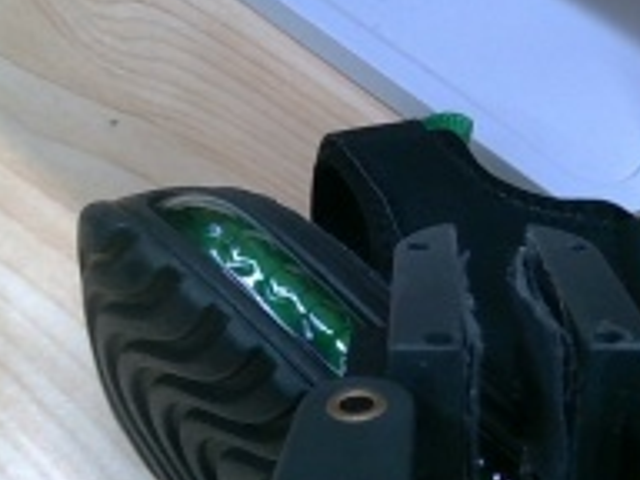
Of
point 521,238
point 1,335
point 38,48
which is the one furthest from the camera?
point 38,48

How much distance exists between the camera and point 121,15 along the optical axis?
0.234 metres

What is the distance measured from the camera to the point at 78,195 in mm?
204

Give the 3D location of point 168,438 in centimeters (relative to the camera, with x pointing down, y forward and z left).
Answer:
(2.9, 11.0, 2.2)

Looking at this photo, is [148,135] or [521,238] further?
[148,135]

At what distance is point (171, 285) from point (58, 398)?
0.095m

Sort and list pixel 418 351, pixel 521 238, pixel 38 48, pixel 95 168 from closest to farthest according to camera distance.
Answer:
pixel 418 351 → pixel 521 238 → pixel 95 168 → pixel 38 48

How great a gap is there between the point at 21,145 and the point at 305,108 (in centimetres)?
7.8

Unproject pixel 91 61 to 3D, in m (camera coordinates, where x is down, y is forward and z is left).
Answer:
(-0.053, 0.226, 0.066)

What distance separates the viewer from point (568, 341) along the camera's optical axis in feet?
0.261

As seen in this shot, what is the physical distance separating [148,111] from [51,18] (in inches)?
1.94

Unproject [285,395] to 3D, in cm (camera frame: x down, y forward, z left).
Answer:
(1.9, 9.0, 0.4)

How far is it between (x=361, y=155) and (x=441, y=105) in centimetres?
6.5

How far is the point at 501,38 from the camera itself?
0.682 ft

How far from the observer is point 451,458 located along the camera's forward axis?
7.7cm

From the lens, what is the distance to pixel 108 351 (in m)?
0.120

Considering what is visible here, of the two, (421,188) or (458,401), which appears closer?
(458,401)

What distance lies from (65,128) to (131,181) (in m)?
0.028

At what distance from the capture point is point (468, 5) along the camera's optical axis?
0.706ft

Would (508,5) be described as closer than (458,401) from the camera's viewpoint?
No

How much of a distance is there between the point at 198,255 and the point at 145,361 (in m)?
0.018

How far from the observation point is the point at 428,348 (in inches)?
2.95

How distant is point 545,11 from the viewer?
0.212m
